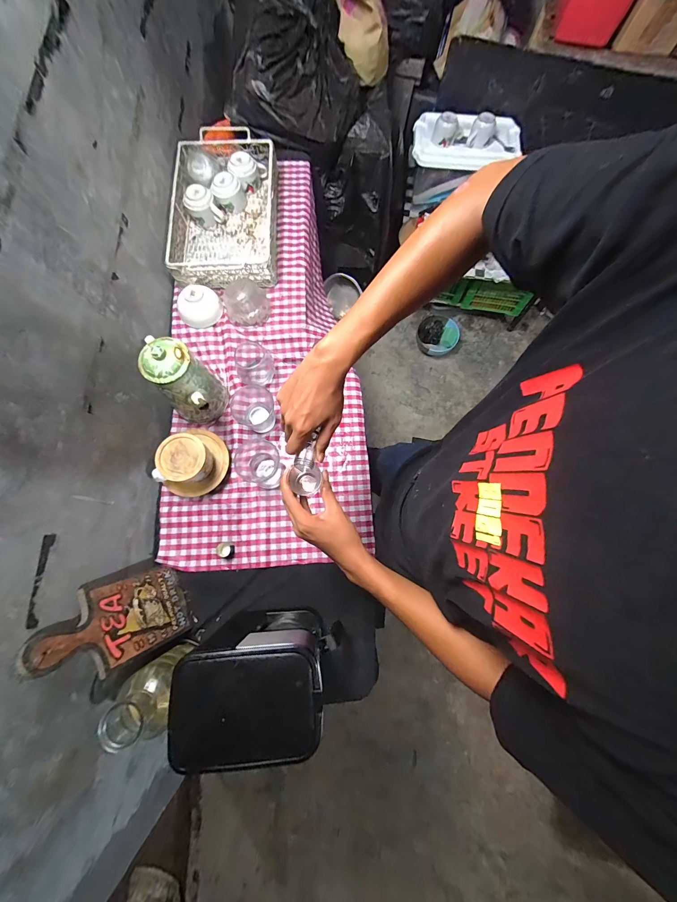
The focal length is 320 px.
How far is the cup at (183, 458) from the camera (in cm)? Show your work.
Edges: (154, 458), (213, 458)
Real span ≈ 12.8 cm
Span in pixels = 213 - 154 = 59 px
Depth = focal length · real span / span in pixels = 320 · 12.8 / 59 = 69.4 cm
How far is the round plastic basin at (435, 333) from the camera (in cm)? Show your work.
Edges: (415, 336), (461, 336)
Real span ≈ 23.0 cm
Span in pixels = 461 - 415 = 46 px
Depth = focal length · real span / span in pixels = 320 · 23.0 / 46 = 160.0 cm
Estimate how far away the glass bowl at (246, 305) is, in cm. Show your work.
Edges: (223, 302), (270, 302)
Real span ≈ 11.9 cm
Span in pixels = 270 - 223 = 47 px
Depth = focal length · real span / span in pixels = 320 · 11.9 / 47 = 81.0 cm
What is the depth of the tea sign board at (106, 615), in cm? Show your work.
Edges: (21, 678), (179, 579)
Real span ≈ 32.4 cm
Span in pixels = √((179 - 21)² + (678 - 579)²) = 186 px
Depth = focal length · real span / span in pixels = 320 · 32.4 / 186 = 55.7 cm
